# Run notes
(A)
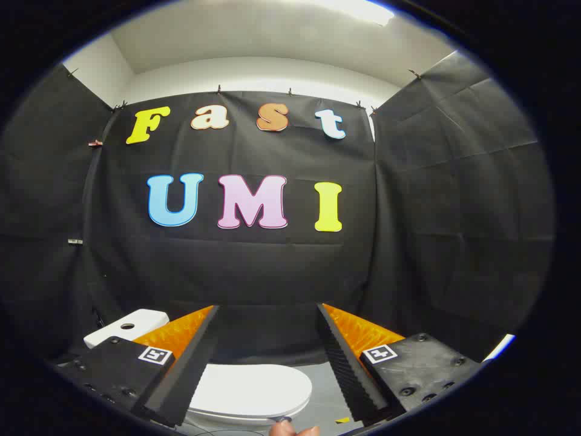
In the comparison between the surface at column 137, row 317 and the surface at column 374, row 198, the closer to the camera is the surface at column 137, row 317.
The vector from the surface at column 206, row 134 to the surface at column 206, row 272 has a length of 89.2 centimeters.
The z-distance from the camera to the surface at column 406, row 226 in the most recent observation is 87.6 centimeters.
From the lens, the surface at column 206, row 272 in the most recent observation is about 89.4 centimeters away.
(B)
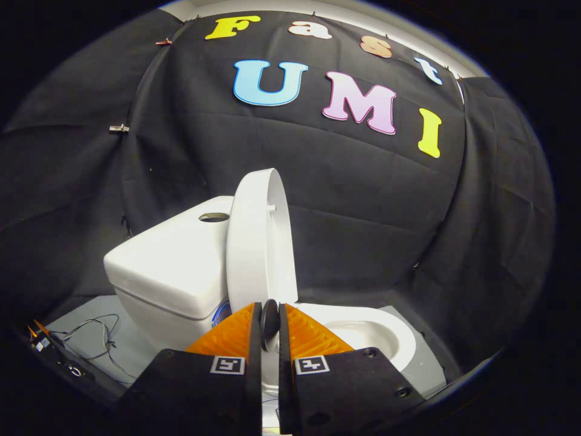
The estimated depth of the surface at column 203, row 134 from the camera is 74.5 centimeters.
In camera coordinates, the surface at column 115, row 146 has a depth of 62.2 centimeters.
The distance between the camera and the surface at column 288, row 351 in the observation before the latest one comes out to 96.1 centimeters.
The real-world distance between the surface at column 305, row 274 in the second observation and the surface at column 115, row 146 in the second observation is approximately 133.3 centimeters.
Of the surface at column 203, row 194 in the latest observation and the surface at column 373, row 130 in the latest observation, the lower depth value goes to the surface at column 373, row 130 in the latest observation.
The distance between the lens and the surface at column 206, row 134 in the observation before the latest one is 97.0 centimeters.
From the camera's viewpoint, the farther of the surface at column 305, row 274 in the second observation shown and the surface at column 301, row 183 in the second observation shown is the surface at column 305, row 274 in the second observation shown.
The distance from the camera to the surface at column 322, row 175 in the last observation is 83.5 centimeters.
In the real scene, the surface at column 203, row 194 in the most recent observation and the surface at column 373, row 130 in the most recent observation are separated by 87.8 centimeters, point to point.
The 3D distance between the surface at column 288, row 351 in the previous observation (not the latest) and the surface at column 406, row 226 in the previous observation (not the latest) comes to 110.2 centimeters.
